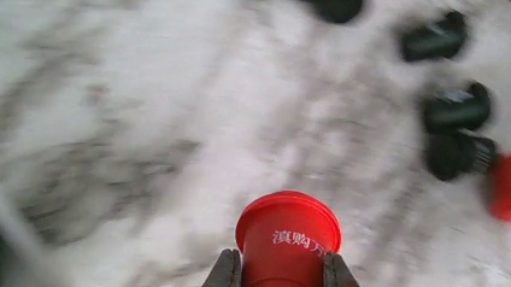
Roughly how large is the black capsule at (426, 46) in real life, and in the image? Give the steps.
True span ~ 4.8 cm
Endpoints: (403, 58), (467, 26)
Span in pixels = sqrt((467 - 403)**2 + (58 - 26)**2) = 72 px
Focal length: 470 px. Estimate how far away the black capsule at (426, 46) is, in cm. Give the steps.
Distance = focal length * true span / span in pixels = 470 * 4.8 / 72 = 31.3 cm
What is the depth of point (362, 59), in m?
0.341
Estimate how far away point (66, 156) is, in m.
0.277
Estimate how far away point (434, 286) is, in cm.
31.5
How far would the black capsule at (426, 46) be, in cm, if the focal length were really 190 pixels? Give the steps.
Distance = focal length * true span / span in pixels = 190 * 4.8 / 72 = 12.7 cm
